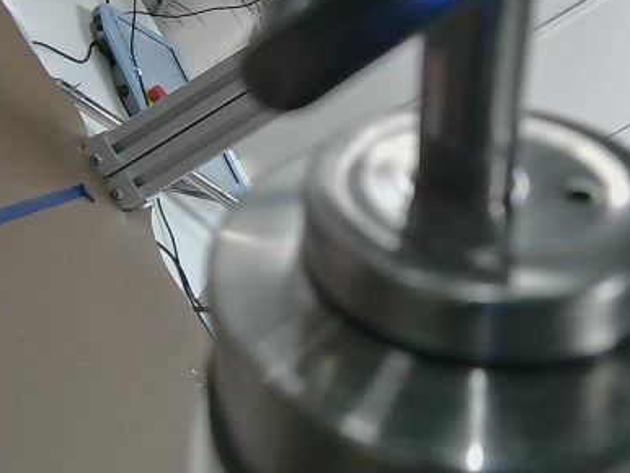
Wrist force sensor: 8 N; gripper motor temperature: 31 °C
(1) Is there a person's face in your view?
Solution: No, there is no face in view.
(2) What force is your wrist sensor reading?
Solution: My wrist force sensor is reading 8 N.
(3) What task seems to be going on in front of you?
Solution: The exact task isn't clear, but you seem to be working close to a shiny metal object over a brown work surface.
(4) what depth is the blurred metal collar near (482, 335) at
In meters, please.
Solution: 0.108 meters
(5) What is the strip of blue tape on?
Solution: The brown surface
